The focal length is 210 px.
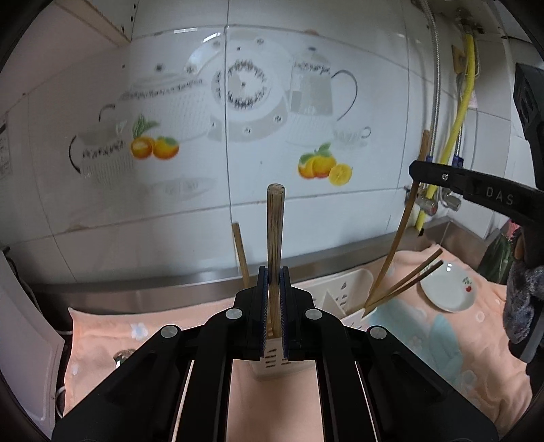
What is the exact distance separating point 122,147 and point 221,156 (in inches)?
5.31

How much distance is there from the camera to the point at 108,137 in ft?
0.616

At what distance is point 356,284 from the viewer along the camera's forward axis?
0.298m

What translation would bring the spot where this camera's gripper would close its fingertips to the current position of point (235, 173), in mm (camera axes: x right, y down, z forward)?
(-51, -96, 138)

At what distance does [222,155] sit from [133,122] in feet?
0.418

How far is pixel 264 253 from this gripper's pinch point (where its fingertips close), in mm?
215

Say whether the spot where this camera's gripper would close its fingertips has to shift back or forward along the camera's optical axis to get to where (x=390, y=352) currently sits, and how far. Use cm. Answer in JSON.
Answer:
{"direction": "back", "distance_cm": 8.2}

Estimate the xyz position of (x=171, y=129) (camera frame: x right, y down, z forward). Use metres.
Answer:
(-0.124, -0.109, 0.216)

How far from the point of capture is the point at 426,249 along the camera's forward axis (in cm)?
46.0

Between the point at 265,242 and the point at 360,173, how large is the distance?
19.9 centimetres

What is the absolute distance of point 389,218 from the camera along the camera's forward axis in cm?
41.0

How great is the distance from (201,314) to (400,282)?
1.011 feet

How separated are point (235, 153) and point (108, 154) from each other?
0.174m

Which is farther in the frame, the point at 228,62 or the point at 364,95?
the point at 364,95

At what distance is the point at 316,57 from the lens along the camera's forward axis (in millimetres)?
220

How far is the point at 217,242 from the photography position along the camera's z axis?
308 millimetres

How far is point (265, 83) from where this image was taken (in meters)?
0.223

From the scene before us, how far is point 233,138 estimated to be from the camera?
0.808 ft

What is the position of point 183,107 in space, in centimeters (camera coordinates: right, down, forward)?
(-10.8, -13.4, 20.8)

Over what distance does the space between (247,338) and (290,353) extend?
1.6 cm

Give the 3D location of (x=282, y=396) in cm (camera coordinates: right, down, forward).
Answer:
(1.2, 26.5, 23.1)

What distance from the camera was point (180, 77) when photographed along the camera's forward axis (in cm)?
18.8

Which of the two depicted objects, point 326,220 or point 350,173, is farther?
point 326,220

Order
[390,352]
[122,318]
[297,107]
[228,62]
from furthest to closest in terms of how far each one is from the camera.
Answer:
[122,318], [297,107], [228,62], [390,352]

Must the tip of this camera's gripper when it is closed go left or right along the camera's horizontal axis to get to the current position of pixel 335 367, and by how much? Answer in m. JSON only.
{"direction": "right", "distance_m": 0.018}

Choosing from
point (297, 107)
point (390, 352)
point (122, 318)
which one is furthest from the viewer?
point (122, 318)
